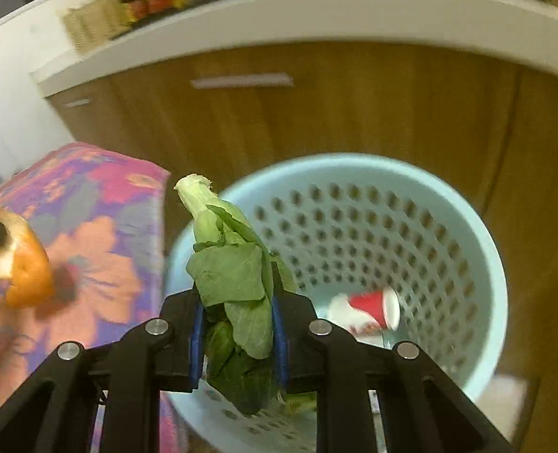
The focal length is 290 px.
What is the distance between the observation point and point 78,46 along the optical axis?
576 mm

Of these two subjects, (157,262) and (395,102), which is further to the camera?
(395,102)

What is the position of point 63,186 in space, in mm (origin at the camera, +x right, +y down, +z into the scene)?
(-244, -42, 263)

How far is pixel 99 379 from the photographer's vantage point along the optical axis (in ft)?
0.199

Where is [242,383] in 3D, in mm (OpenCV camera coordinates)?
(-11, 55, 90)

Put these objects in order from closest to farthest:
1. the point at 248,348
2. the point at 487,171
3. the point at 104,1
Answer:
the point at 248,348, the point at 487,171, the point at 104,1

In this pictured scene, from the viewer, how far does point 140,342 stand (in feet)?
0.227

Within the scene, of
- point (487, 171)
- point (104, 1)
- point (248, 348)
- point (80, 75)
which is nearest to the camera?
point (248, 348)

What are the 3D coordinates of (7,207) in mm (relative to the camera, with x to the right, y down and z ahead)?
(-388, -18, 283)

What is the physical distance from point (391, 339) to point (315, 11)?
0.382 metres

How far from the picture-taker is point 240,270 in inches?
3.74

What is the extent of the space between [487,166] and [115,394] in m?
0.342

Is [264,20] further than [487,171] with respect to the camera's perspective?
No

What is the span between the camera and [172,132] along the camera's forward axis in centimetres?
46.4

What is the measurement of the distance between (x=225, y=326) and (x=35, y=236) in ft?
0.439

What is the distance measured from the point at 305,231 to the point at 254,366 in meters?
0.256

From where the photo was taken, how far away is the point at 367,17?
0.616ft

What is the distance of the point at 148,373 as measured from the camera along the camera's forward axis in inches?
2.38

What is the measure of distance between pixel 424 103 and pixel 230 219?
227 mm

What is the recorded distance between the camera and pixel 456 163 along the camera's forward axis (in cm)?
26.8

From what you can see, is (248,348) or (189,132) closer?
(248,348)

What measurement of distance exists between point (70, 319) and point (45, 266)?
0.042 metres

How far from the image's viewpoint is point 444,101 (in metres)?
0.226
